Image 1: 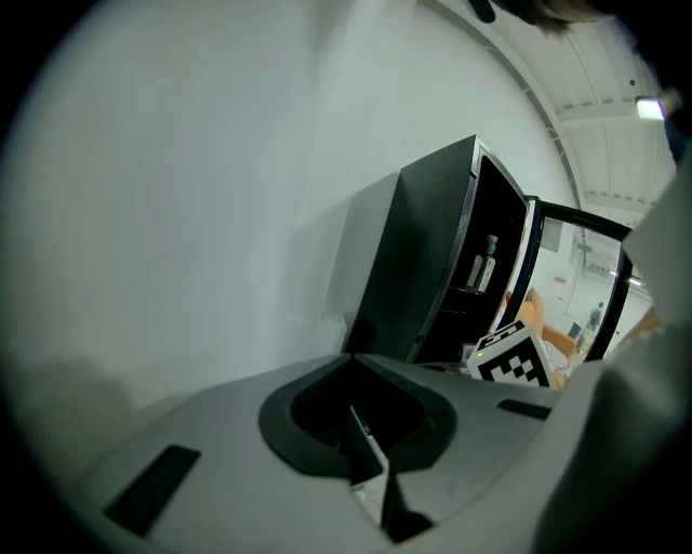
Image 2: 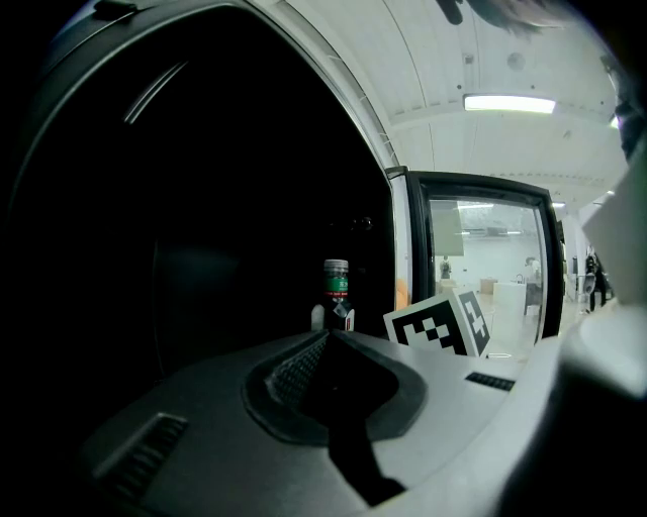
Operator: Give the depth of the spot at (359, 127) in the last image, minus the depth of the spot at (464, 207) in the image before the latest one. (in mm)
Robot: -151
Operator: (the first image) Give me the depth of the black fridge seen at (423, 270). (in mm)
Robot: 392
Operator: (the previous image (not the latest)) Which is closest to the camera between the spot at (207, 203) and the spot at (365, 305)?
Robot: spot at (207, 203)
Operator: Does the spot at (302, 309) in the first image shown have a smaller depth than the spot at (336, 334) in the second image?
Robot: Nope.
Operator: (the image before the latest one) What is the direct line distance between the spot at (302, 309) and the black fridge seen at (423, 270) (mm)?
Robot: 414
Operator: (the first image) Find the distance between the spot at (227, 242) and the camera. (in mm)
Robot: 427
